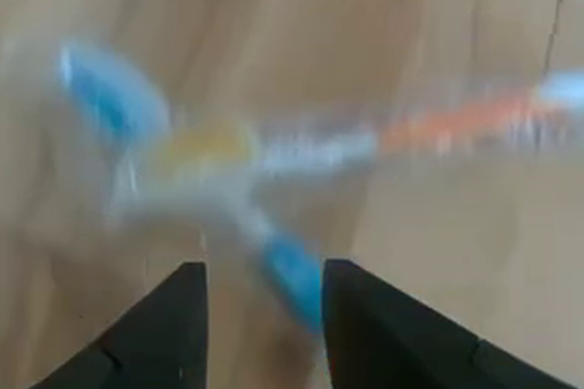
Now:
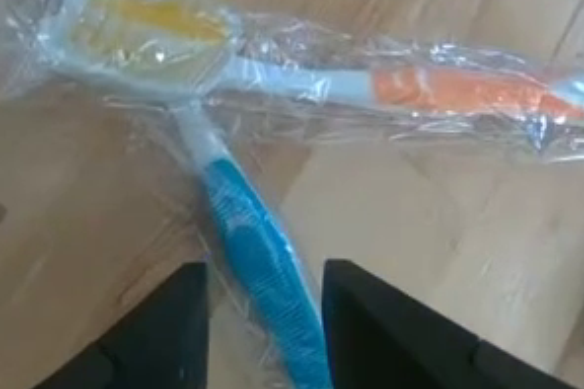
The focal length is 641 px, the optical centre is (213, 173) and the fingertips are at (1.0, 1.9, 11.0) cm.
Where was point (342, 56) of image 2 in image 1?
[348, 125]
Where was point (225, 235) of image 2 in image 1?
[292, 294]
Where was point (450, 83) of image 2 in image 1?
[442, 120]
